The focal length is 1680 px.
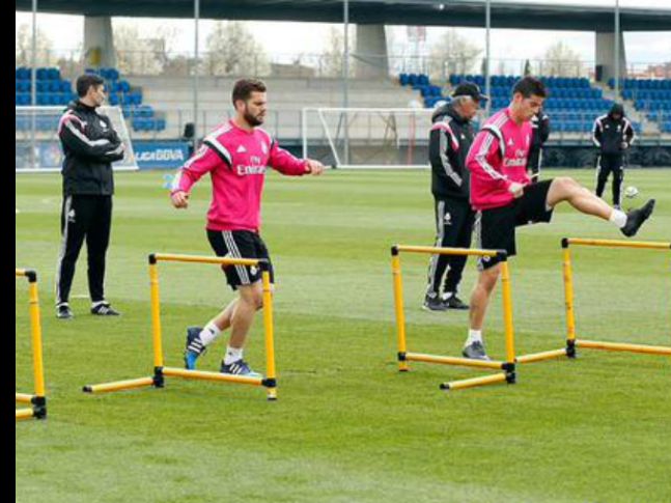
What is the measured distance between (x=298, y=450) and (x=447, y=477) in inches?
41.0

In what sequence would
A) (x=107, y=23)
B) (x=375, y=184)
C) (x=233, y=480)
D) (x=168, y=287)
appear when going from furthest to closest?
(x=107, y=23) → (x=375, y=184) → (x=168, y=287) → (x=233, y=480)

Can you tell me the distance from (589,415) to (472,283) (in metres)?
8.55

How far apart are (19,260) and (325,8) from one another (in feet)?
158

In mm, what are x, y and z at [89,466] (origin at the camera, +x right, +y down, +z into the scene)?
(-1247, 1089, 8551)

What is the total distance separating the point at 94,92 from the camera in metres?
15.3

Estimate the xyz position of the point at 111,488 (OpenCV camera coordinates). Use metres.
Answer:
(-1.06, 1.13, 8.00)

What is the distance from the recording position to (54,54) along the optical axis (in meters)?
74.9

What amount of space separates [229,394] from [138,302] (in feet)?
17.9

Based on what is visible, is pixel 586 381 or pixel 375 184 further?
pixel 375 184

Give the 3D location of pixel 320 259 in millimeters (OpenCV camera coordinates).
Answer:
(-181, 103, 20971)

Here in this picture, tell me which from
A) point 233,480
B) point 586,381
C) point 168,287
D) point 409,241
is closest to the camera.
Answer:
point 233,480

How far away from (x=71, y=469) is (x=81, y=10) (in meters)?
58.6

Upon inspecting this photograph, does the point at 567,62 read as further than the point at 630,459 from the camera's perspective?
Yes

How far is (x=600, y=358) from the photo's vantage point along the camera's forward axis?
41.3 feet

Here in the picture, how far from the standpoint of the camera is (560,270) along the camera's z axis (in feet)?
64.8

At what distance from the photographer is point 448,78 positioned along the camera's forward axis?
2781 inches

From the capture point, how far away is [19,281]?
59.8ft

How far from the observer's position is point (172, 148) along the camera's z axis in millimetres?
55363

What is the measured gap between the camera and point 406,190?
3980 cm

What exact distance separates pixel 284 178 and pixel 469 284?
29.0 metres

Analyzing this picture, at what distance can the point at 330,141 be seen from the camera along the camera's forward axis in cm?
5754

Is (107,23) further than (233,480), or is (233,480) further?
(107,23)
